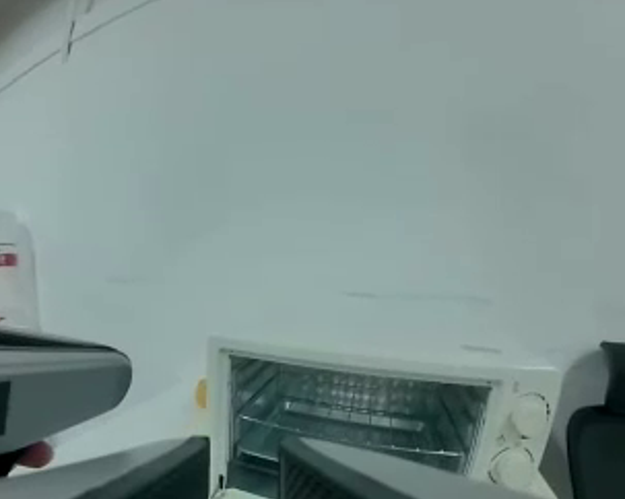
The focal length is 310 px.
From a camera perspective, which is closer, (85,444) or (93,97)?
(85,444)

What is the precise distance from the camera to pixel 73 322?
0.913 metres

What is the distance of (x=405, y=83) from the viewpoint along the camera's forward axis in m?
0.754

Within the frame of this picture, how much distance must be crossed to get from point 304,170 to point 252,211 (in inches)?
6.64

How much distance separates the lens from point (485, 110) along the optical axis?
28.08 inches

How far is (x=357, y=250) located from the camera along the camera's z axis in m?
0.744

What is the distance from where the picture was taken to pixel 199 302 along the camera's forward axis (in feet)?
2.671

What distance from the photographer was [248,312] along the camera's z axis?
0.785 meters

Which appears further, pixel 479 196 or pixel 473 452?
pixel 479 196

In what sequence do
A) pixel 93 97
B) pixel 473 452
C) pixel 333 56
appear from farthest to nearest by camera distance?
1. pixel 93 97
2. pixel 333 56
3. pixel 473 452

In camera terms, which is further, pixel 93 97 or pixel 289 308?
pixel 93 97

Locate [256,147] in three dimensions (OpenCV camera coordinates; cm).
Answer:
(-14.2, -27.7, 81.6)

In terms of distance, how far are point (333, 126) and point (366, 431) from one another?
69.8 cm

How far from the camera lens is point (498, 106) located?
2.322ft

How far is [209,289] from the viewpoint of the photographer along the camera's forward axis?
81.0cm

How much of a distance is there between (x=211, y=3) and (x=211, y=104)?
41.4 centimetres

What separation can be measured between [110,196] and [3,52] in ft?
5.338

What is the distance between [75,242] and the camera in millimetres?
932

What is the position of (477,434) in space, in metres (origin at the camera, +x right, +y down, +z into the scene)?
(0.203, 0.207, 0.322)

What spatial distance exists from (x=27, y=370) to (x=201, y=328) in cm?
78.6

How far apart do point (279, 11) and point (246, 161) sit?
496 mm

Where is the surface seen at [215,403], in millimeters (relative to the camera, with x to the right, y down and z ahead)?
(-121, 201, 361)

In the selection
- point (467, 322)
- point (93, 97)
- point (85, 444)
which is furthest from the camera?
point (93, 97)
